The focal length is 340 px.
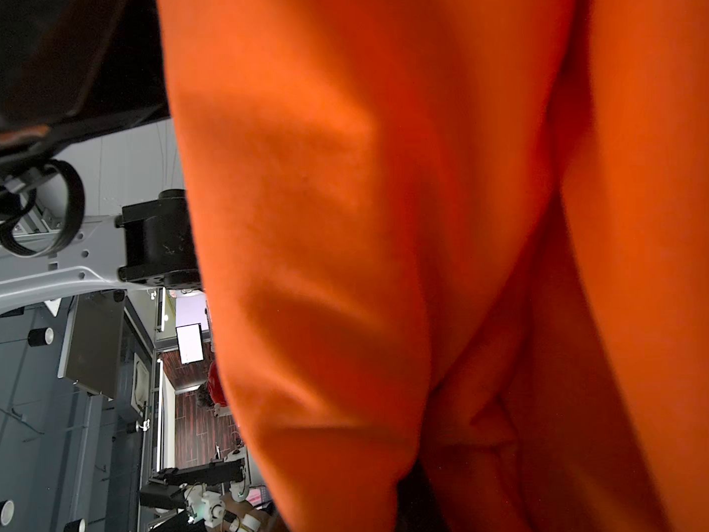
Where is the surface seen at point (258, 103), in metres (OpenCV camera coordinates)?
(-0.014, -0.022, 0.047)

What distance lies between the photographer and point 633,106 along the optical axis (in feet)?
0.160

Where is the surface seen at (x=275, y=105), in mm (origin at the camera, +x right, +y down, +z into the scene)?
(-11, -21, 47)

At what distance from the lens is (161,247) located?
27.8 cm

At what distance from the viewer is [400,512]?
0.069 metres

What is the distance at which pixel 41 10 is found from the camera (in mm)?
52

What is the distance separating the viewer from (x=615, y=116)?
5.0cm

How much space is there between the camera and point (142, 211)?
27.9cm

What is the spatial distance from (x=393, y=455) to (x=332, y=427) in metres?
0.013

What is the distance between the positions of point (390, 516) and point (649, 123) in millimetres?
72

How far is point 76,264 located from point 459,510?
1.050ft

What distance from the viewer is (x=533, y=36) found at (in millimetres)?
48

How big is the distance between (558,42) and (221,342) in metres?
0.071

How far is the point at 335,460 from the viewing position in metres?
0.061

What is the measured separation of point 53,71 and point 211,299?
0.152 ft

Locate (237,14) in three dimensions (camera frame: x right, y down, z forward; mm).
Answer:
(-16, -32, 44)

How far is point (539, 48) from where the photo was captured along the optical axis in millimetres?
49
